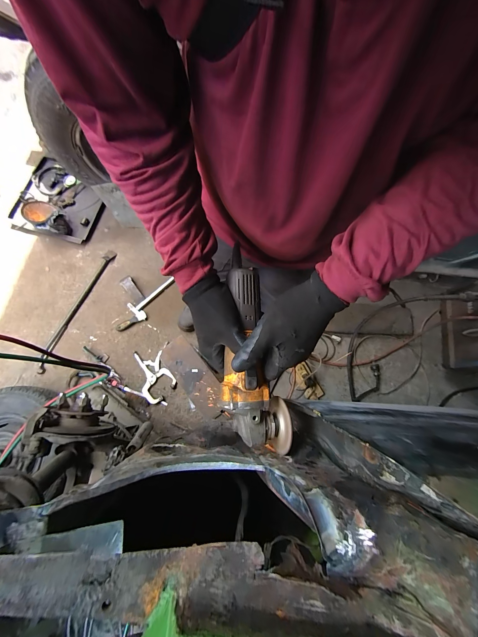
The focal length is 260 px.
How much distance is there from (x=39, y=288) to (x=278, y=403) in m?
1.488

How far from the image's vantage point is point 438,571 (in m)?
0.180

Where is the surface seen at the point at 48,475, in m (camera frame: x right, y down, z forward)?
(-0.469, 0.387, 0.631)

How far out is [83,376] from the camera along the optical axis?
1.192 metres

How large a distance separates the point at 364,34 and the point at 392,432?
341 millimetres

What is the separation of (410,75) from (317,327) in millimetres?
225

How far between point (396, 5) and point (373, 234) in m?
0.165

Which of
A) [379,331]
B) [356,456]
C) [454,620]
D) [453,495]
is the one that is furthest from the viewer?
[379,331]

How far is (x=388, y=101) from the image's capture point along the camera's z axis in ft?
0.620

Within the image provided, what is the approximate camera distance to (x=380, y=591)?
7.23 inches

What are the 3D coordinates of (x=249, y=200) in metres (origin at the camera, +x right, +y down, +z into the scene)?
(0.014, -0.155, 0.336)

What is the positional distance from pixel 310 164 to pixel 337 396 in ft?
3.812

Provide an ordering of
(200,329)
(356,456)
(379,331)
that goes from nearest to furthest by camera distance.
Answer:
(356,456) < (200,329) < (379,331)

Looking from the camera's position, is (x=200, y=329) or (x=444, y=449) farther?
(x=200, y=329)

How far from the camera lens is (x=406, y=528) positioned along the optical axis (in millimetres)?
201

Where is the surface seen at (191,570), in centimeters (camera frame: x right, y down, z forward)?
(-3.6, 18.7, 19.0)

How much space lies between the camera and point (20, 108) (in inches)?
71.73

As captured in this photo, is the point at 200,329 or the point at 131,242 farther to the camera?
the point at 131,242

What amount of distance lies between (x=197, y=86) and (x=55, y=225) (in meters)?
1.411

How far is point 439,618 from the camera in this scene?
168mm

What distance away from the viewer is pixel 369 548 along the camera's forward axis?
197 mm

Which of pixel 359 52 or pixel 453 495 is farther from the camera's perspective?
pixel 453 495

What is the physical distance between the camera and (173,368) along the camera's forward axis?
0.981 meters
